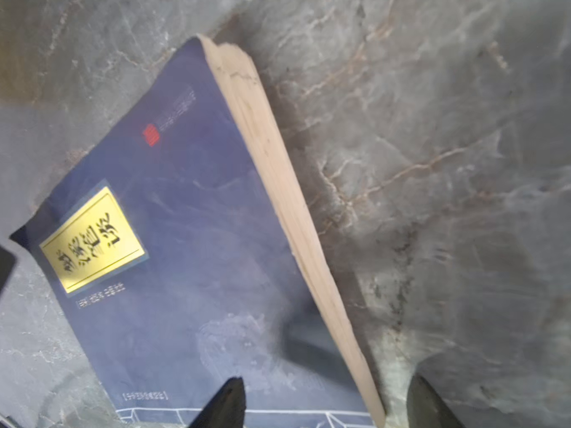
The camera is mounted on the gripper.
Hit the red stamp sideways toward the nearest side edge of the frame. Which way is that, left or right?
Answer: Left
Which of the gripper's sides, right or left, faces away from the red stamp from the wrist camera's view?
Answer: Right
